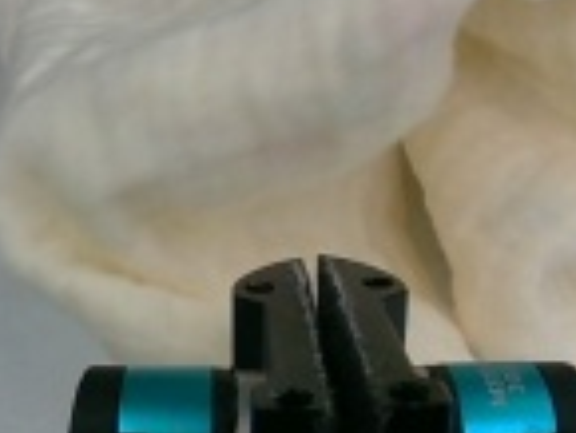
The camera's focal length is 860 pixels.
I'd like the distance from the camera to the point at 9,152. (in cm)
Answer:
16.1 centimeters.
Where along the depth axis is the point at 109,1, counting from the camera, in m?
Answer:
0.194 meters.
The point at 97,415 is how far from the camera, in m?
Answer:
0.083 meters.
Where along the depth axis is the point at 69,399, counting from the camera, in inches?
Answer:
6.6 inches.
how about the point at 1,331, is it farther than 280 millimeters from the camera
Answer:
No.
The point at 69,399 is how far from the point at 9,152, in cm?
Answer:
5.0 centimeters.
